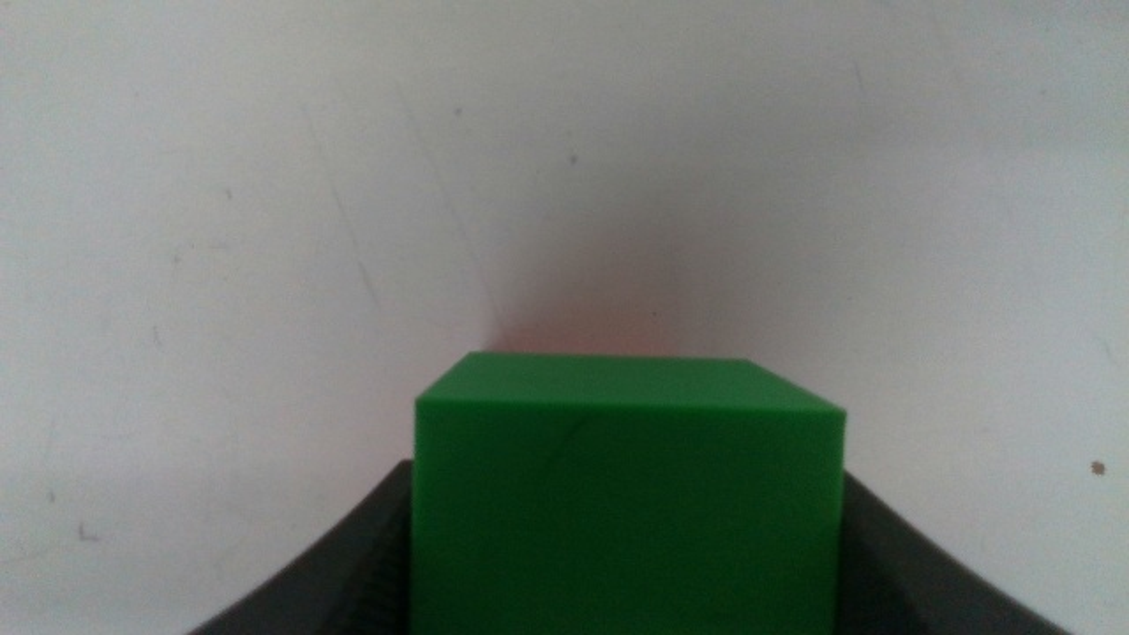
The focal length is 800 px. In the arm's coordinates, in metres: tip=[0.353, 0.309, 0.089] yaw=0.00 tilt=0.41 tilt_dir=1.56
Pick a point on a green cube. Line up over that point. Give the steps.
Green cube: pixel (625, 485)
Spot straight below the gripper: (609, 528)
Gap right in the picture ≈ 0.001 m
Gap up in the picture ≈ 0.009 m
Picture right, in the arm's axes = (cos(yaw), sin(yaw)) = (cos(0.00), sin(0.00)) = (1.000, 0.000)
Picture up, in the arm's axes = (-sin(yaw), cos(yaw)) = (0.000, 1.000)
Move = gap right × picture right + gap up × picture up = 0.001 × (1.000, 0.000) + 0.009 × (0.000, 1.000) = (0.001, 0.009) m
New position = tip + move = (0.353, 0.309) + (0.001, 0.009) = (0.354, 0.318) m
Distance to move = √(0.001² + 0.009²) = 0.009 m
Already lined up (within 0.02 m)? 0.009 < 0.02, so yes
